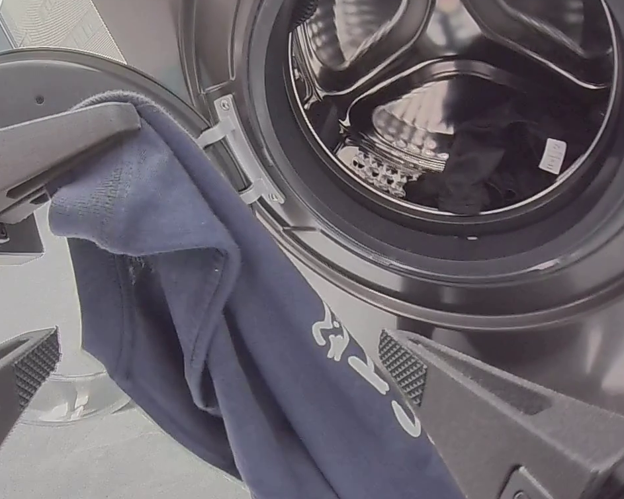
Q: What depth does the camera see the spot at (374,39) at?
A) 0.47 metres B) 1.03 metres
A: A
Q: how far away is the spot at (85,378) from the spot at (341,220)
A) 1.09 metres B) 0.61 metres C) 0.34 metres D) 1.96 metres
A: C
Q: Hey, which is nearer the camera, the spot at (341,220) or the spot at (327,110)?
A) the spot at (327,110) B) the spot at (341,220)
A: B
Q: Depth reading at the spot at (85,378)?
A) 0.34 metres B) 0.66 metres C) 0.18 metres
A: A
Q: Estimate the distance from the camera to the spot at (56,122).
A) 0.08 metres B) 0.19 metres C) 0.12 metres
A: A
